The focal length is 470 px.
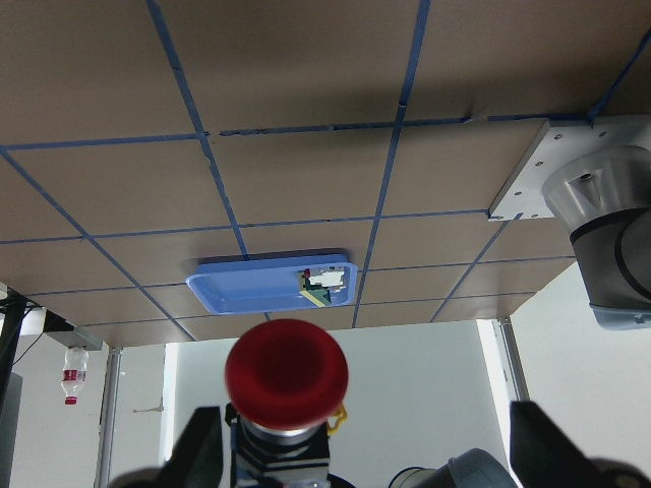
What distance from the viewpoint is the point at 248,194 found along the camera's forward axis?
2.286ft

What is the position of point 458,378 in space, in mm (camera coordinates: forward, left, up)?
(2532, -698, -721)

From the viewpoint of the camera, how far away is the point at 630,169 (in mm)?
645

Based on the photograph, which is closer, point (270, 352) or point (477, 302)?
point (270, 352)

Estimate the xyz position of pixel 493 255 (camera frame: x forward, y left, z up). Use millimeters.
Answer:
(1003, -352, -25)

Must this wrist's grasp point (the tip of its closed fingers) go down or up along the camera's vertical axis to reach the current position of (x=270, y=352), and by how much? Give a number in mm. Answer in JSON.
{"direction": "up", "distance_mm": 21}

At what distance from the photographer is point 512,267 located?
1.086 meters

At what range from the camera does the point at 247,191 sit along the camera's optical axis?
69.1cm

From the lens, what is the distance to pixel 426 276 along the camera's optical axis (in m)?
1.084

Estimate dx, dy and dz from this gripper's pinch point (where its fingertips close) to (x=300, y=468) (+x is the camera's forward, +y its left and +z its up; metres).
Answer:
(0.024, 0.022, -0.030)

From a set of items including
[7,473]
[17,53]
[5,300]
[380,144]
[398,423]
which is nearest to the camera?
[17,53]

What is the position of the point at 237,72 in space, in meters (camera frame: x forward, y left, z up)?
(0.483, 0.092, 0.175)

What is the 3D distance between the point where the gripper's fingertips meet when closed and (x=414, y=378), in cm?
250.4

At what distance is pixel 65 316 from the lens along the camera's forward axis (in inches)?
43.89

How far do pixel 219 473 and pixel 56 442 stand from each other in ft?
9.154

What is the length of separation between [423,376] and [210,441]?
2549 mm

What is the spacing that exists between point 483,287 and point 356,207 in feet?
1.883

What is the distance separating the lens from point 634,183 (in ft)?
2.101

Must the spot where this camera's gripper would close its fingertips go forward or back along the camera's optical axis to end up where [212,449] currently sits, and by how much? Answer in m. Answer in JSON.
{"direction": "back", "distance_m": 0.026}

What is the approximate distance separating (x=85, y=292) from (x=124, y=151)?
523mm

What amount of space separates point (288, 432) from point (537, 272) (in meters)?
1.097

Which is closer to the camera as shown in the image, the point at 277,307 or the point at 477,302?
the point at 277,307

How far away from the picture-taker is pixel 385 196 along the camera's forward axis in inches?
29.11

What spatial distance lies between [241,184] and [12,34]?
31.7cm

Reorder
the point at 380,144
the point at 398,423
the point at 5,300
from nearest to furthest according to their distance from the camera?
the point at 380,144
the point at 5,300
the point at 398,423

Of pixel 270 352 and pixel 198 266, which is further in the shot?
pixel 198 266

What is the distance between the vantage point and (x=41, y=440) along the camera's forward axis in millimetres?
2399
